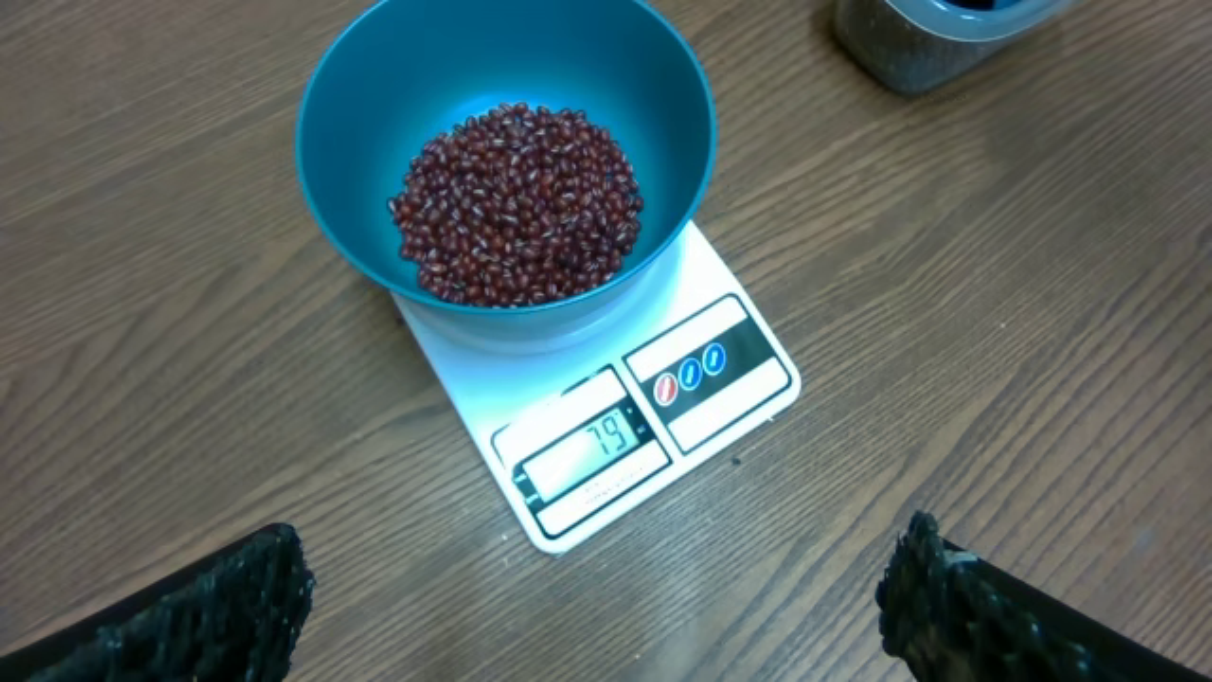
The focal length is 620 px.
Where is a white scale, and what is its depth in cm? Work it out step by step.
Pixel: (599, 406)
Opposite edges: (469, 431), (732, 277)
Size in the image = √((732 - 469)² + (431 - 277)²) = 305 px
Real size ≈ 15.1 cm
Depth = focal length · real size / size in the image = 620 · 15.1 / 305 = 30.7 cm
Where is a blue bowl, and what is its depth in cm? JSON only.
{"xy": [430, 59], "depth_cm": 29.2}
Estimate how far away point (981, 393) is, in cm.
32.1
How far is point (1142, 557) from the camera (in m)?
0.296
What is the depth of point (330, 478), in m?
0.297
